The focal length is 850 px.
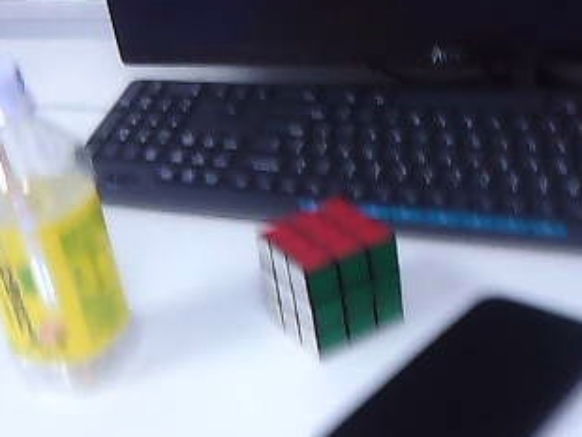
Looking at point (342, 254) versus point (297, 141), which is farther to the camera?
point (297, 141)

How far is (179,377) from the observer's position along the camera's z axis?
467 millimetres

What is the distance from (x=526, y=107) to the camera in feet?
1.989

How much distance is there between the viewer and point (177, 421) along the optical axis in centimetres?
43.5

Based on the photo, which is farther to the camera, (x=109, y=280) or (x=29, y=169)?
(x=109, y=280)

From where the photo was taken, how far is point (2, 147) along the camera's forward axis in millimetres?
417

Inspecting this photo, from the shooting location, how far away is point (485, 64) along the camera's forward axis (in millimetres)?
642

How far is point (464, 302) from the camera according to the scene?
48.7 centimetres

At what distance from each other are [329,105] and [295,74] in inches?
3.08

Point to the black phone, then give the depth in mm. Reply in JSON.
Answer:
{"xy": [462, 406], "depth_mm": 396}

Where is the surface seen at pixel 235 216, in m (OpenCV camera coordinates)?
(-0.040, -0.001, 0.624)

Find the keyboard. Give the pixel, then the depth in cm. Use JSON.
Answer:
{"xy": [383, 152], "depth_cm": 60.7}

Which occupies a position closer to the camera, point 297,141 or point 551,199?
point 551,199

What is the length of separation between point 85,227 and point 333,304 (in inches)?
5.30

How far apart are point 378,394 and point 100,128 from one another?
410 millimetres

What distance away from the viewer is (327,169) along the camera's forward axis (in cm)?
60.9

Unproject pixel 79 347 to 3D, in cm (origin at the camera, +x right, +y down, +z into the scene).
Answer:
(-11.2, 6.9, 45.9)

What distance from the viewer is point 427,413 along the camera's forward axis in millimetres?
396

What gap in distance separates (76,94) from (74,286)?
0.468 m
